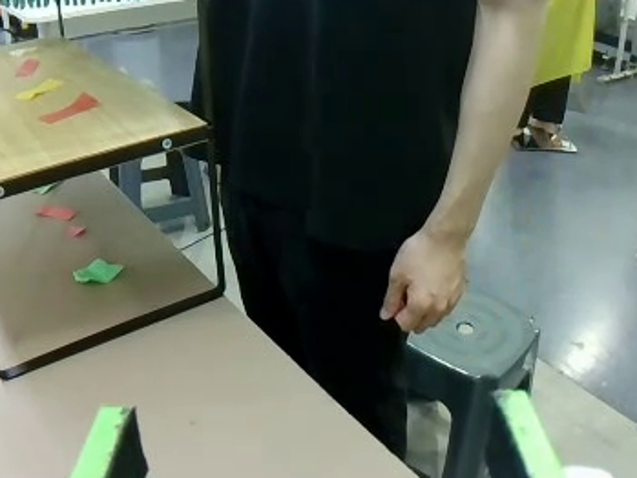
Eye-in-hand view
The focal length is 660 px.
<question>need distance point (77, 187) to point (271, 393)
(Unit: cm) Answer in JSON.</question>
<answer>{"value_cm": 41.5}</answer>
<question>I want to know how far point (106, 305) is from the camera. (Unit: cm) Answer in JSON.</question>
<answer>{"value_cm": 55.9}</answer>
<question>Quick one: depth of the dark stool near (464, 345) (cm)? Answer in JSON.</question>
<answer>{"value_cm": 121.6}</answer>
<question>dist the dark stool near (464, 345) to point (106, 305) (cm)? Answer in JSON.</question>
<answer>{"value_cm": 81.6}</answer>
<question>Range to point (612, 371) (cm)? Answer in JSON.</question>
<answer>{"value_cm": 169.8}</answer>
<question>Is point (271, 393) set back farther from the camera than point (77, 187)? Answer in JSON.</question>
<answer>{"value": false}</answer>
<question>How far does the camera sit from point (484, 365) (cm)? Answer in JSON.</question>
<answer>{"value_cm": 116.4}</answer>
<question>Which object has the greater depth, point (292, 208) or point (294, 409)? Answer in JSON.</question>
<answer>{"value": "point (292, 208)"}</answer>
